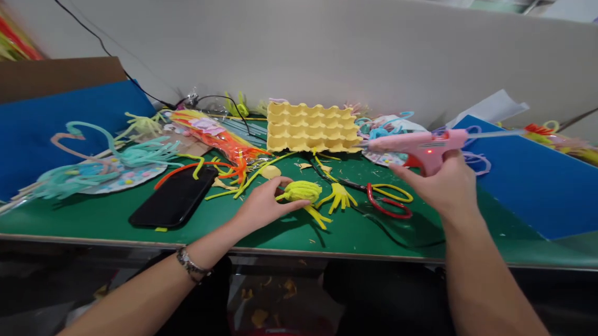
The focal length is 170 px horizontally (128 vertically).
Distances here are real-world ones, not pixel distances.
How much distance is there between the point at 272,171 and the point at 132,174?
0.903 ft

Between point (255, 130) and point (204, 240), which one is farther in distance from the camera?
point (255, 130)

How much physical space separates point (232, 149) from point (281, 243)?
0.261 m

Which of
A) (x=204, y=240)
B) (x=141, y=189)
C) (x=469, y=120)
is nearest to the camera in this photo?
(x=204, y=240)

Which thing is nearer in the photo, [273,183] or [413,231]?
[273,183]

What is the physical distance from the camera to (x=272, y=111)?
1.555 ft

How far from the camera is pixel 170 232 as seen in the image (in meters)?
0.241

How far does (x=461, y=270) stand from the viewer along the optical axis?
0.202 m

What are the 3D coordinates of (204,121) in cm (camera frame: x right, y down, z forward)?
(-24.7, -16.1, 42.3)

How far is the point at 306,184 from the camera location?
26.5 cm

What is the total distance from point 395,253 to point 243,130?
531 millimetres

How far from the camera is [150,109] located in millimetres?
482

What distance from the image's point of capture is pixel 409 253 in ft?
0.860

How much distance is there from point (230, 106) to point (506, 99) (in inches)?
29.98

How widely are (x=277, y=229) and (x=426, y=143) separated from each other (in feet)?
0.879

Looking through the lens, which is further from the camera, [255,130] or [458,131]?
[255,130]

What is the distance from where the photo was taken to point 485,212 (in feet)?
1.281

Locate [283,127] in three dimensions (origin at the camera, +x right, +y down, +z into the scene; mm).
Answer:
(-43, -145, 448)

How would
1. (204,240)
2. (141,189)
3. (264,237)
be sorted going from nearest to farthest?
(204,240), (264,237), (141,189)

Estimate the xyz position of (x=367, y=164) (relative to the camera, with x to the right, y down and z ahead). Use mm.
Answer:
(185, -12, 459)

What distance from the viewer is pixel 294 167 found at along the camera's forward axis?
0.403m

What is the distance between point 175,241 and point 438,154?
1.310 feet

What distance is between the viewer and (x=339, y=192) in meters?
0.330
